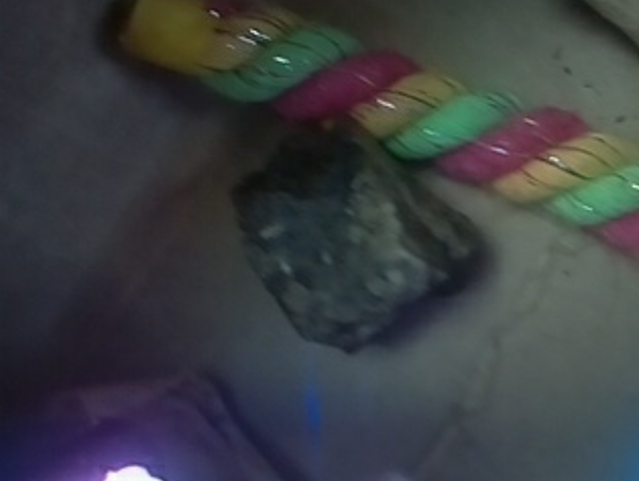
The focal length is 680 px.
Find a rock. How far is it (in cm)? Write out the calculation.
Location: (351, 241)
Opposite edges: (278, 302), (411, 175)
Span in pixels = sqrt((411 - 278)**2 + (302 - 175)**2) = 184 px
Actual span ~ 3.0 cm
Distance = focal length * actual span / span in pixels = 680 * 3.0 / 184 = 11.1 cm
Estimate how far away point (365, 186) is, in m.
0.104
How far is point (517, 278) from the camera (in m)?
0.128
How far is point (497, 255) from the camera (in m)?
0.129
